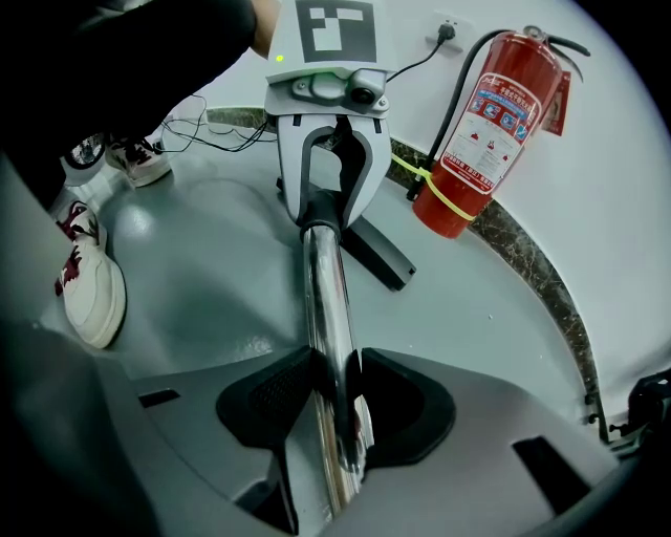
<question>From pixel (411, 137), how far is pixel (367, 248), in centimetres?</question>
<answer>34.5 cm</answer>
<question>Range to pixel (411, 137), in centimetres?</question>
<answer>29.8 cm</answer>
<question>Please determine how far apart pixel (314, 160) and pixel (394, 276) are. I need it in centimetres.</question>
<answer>36.8 cm</answer>
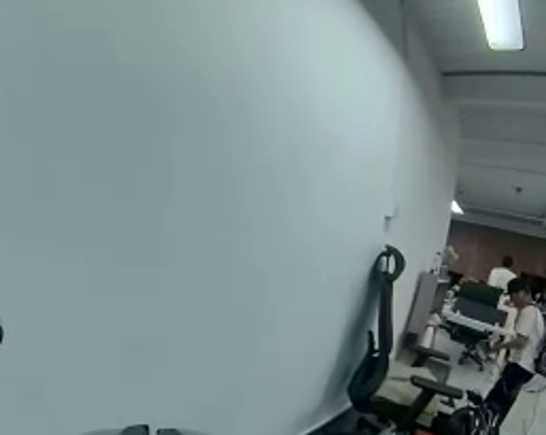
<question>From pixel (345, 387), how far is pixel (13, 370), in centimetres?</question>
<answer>188.3 cm</answer>
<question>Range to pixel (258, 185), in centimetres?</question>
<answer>96.3 cm</answer>
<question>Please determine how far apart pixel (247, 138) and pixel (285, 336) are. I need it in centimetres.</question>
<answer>74.3 cm</answer>
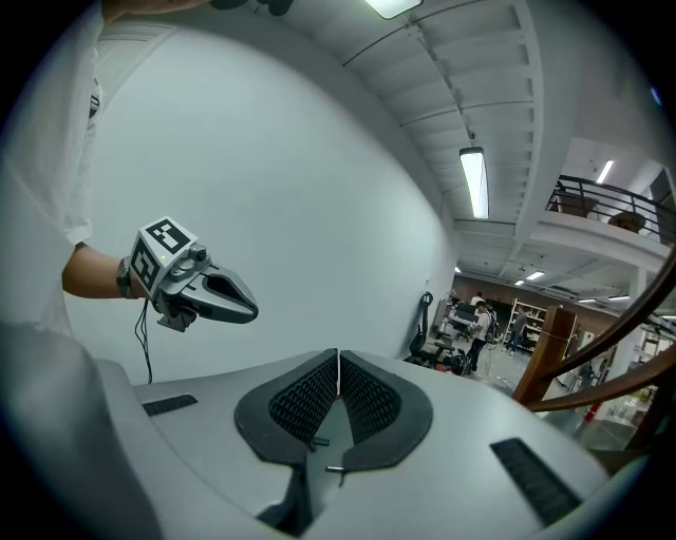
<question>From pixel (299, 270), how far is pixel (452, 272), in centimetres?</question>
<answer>351.6 cm</answer>
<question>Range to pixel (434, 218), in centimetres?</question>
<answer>183.1 cm</answer>
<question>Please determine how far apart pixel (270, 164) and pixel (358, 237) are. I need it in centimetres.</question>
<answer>65.6 cm</answer>
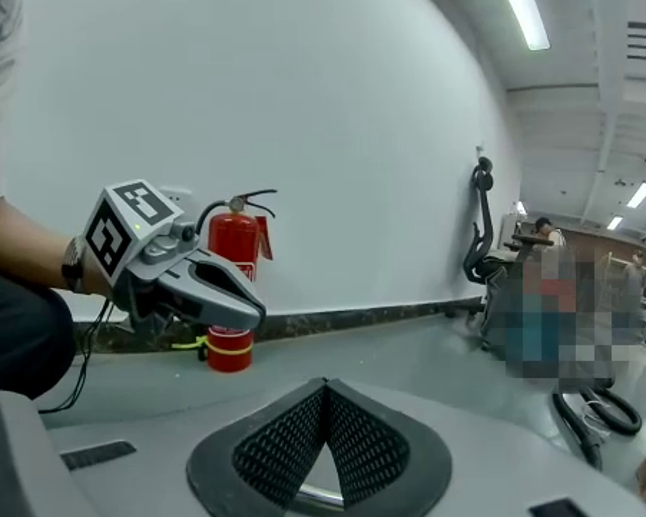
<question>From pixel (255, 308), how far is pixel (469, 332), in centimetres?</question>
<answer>142.3 cm</answer>
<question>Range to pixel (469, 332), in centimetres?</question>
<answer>114.5 cm</answer>
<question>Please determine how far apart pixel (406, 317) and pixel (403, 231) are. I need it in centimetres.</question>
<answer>51.0 cm</answer>
